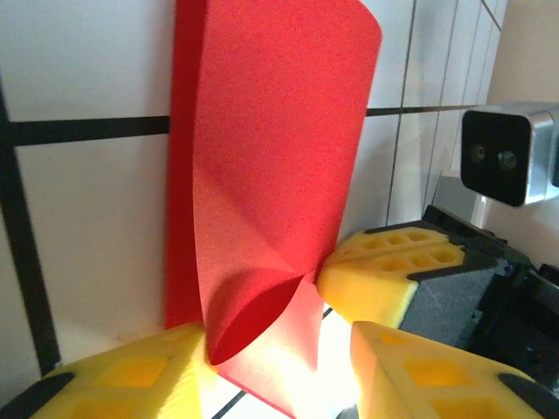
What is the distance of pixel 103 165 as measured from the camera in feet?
0.228

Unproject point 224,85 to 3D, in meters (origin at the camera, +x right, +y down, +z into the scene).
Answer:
(-0.014, -0.032, 0.087)

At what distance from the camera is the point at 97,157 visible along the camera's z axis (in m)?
0.068

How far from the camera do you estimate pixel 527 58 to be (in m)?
0.508

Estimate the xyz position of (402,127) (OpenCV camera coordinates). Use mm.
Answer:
(79, -53, 218)

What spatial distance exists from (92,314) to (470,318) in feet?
0.484

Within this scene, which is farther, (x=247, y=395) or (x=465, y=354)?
(x=247, y=395)

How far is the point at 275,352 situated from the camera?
0.452ft

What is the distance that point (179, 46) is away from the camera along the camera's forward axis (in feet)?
0.253

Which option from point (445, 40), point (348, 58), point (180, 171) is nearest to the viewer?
point (180, 171)

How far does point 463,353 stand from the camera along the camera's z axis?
7.2 cm

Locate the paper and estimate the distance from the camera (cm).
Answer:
(271, 131), 10.6 cm

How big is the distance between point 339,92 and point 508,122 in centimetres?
7.8

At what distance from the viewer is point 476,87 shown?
0.412 metres

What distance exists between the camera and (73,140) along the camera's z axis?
64 mm

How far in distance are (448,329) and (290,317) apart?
0.222 ft

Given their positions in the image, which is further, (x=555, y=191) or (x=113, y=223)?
(x=555, y=191)

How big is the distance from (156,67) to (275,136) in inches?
1.68
